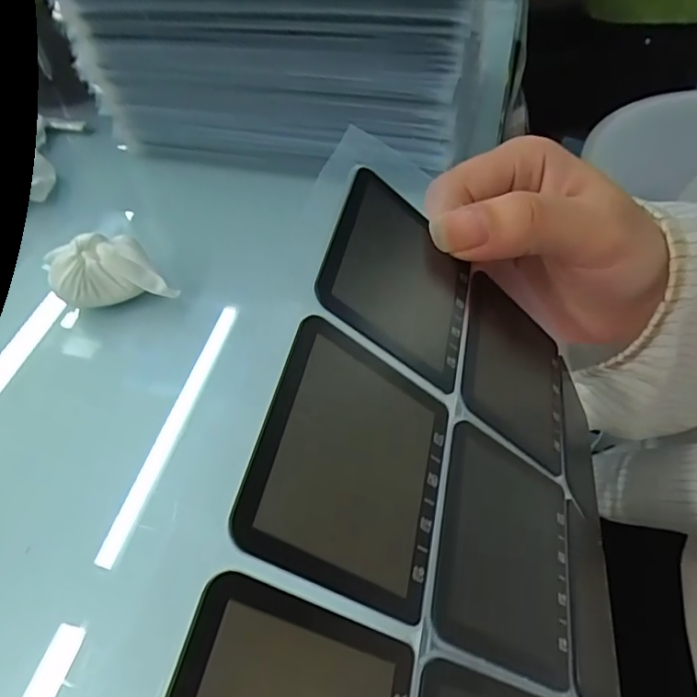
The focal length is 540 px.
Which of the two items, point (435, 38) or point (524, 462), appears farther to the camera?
point (435, 38)

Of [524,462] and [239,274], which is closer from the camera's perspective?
[524,462]

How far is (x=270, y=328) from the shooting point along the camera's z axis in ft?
1.965

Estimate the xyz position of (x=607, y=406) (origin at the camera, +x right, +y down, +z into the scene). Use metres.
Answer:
(0.117, 0.026, 0.242)

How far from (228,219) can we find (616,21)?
86.9 centimetres

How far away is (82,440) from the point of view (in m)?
0.598

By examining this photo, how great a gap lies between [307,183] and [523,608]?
36.9 cm

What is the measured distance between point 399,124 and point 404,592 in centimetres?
32.7

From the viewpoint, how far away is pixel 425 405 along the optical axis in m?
0.142

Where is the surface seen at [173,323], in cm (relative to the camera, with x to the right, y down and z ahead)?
(-19.0, -2.7, 58.2)

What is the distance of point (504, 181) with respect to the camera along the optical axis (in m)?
0.193

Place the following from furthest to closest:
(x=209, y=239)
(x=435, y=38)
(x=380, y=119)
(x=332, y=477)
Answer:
(x=209, y=239)
(x=380, y=119)
(x=435, y=38)
(x=332, y=477)

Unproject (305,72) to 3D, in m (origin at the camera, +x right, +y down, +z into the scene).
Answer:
(-0.029, -0.185, 0.359)

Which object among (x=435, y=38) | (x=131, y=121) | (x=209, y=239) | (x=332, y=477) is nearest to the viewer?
(x=332, y=477)

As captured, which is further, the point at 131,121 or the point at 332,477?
the point at 131,121

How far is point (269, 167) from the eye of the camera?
0.433 metres

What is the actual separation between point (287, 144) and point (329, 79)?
0.210 feet

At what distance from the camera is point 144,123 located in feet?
1.422

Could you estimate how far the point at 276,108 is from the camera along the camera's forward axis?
0.387 metres

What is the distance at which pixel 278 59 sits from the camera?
35.9 centimetres

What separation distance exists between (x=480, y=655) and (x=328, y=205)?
0.388 metres

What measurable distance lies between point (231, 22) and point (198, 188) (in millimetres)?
156

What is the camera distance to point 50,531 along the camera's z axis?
574mm
